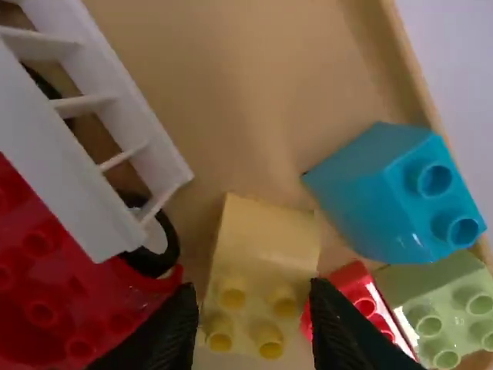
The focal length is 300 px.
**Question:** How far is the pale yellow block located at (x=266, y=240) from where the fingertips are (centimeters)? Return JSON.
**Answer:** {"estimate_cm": 2.0}

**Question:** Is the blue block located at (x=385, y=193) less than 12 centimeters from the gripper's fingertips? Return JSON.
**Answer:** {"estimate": true}

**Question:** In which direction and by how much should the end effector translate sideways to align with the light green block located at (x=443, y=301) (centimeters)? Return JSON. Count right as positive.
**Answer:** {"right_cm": 6.2}

